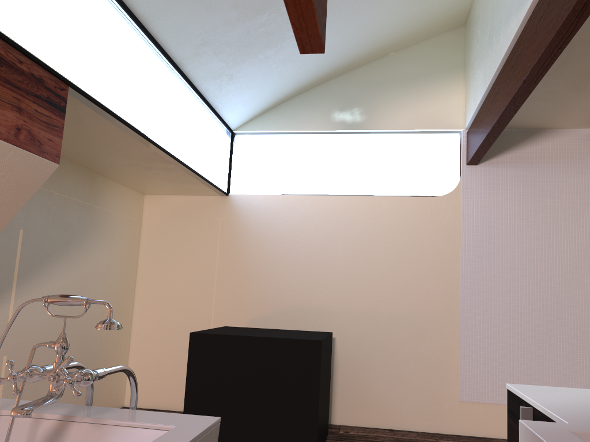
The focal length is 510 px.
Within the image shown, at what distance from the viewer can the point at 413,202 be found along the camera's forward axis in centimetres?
434

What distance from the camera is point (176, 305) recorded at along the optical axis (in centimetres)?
455

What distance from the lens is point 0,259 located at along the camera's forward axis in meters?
2.95

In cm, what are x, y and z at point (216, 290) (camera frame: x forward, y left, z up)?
(450, 69, -44)

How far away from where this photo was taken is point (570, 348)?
4.00 meters

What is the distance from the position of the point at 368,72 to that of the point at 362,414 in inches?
118

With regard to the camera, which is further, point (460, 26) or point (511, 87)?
point (460, 26)

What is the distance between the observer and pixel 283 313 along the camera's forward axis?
4.39 m

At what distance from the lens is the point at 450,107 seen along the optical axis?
14.5 ft

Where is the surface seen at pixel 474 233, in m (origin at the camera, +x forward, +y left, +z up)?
(4.22, -1.48, 0.06)

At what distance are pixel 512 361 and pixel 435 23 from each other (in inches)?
114

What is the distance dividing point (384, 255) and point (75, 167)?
2505 millimetres

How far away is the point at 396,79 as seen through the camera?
15.0 ft

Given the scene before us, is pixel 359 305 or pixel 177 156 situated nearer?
pixel 177 156

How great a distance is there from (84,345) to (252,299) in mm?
1382

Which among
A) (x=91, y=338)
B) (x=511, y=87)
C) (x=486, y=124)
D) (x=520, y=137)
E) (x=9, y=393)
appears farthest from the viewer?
(x=520, y=137)

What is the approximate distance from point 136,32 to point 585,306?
379 centimetres

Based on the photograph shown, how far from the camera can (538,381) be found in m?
4.02

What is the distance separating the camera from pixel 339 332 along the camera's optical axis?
430cm

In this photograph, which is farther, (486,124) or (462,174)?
(462,174)

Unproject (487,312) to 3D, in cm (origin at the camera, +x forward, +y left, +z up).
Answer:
(413, -155, -58)

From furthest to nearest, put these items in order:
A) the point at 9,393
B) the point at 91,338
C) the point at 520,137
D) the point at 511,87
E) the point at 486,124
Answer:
the point at 520,137 > the point at 91,338 > the point at 486,124 > the point at 9,393 > the point at 511,87

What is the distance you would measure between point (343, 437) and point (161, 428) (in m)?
2.69
